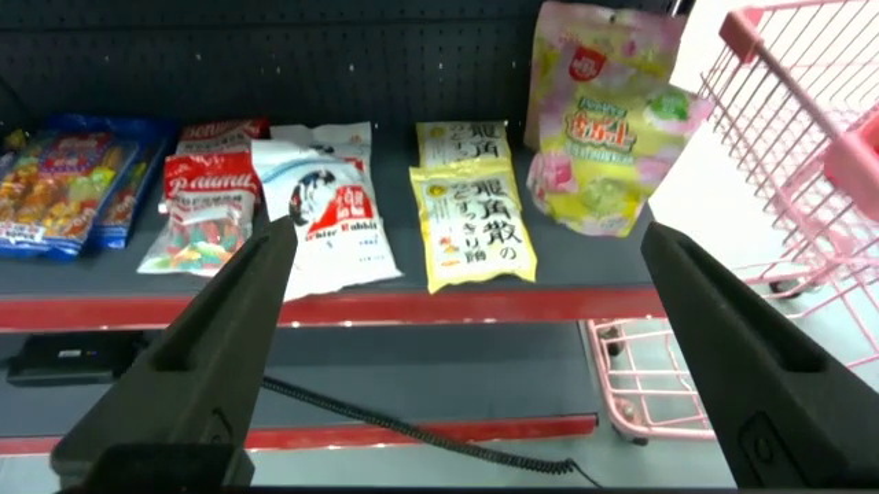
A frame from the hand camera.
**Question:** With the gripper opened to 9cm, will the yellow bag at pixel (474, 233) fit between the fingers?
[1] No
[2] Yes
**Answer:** 1

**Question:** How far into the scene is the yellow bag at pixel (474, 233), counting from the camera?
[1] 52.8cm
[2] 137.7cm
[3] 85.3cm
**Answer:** 1

